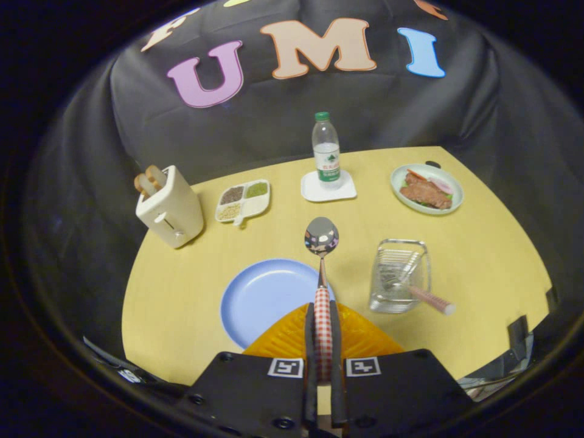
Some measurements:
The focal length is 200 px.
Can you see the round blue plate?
yes
